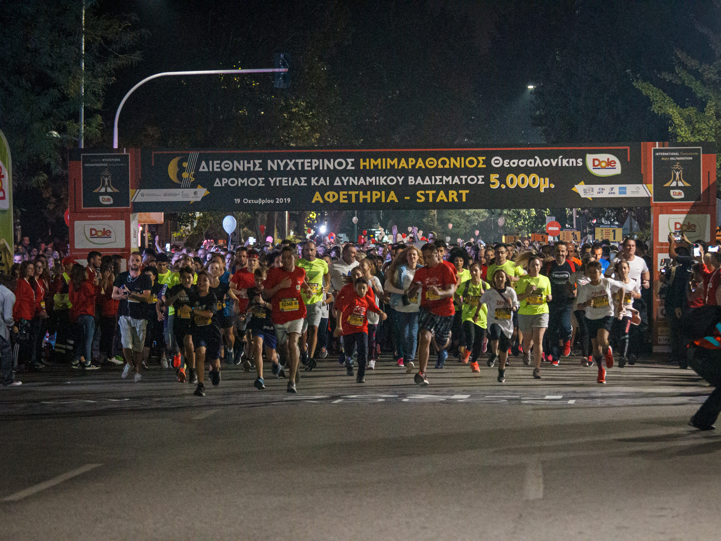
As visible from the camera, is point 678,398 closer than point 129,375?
Yes

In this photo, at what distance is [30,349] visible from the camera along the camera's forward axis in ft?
56.3

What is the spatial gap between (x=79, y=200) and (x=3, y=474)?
12.7 metres

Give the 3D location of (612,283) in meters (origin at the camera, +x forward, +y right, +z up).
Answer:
(14.74, 3.60, -0.19)

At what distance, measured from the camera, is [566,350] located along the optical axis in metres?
17.5

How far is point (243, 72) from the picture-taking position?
80.2 ft

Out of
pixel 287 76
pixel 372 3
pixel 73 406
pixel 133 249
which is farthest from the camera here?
pixel 372 3

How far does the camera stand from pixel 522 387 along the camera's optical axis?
13638mm

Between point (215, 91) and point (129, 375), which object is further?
point (215, 91)

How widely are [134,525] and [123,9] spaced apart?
3330cm

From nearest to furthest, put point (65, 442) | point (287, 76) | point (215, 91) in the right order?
point (65, 442)
point (287, 76)
point (215, 91)

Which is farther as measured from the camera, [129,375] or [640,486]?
[129,375]

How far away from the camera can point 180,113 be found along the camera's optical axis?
3975 cm

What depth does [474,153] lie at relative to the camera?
1993 centimetres

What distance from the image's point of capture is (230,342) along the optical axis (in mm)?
17636

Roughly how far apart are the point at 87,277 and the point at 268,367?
3397 mm

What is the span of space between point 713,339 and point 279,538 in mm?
5339

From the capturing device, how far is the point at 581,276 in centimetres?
1633

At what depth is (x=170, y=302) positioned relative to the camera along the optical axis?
1321 cm

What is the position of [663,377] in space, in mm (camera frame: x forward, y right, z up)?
(14979, 4403, -1552)

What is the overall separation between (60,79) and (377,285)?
17718 mm

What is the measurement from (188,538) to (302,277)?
7871 mm

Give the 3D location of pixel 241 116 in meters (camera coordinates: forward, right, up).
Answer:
(43.49, -5.01, 6.47)
